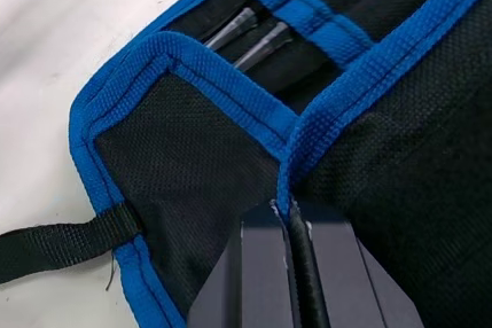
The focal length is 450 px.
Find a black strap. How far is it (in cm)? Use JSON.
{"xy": [16, 254], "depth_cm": 13.6}
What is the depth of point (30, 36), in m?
0.206
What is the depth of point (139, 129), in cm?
13.8
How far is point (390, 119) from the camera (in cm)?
9.9
